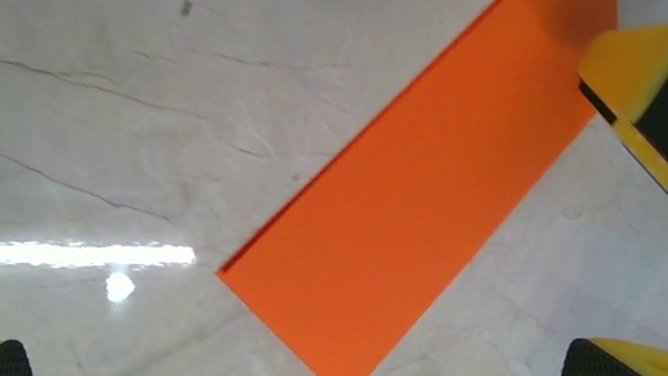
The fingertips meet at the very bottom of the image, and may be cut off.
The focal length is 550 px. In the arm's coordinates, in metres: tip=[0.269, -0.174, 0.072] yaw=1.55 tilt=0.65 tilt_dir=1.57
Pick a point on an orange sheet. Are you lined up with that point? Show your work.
Orange sheet: at (364, 249)
Going straight down, the gripper lands at: (152, 228)
Error right in the image ~ 0.072 m
Error up in the image ~ -0.036 m
Image right, in the arm's axes = (cos(yaw), sin(yaw)) = (cos(1.55), sin(1.55)) = (0.021, 1.000)
Image up, in the arm's axes = (-sin(yaw), cos(yaw)) = (-1.000, 0.021)
Move = error right * image right + error up * image up = 0.072 * (0.021, 1.000) + (-0.036) * (-1.000, 0.021) = (0.038, 0.071) m
Goal = tip + move = (0.269, -0.174) + (0.038, 0.071) = (0.307, -0.103) m
Length of the move = sqrt(0.038**2 + 0.071**2) = 0.081 m
Lined up (within 0.02 m)? 0.081 >= 0.02, so no
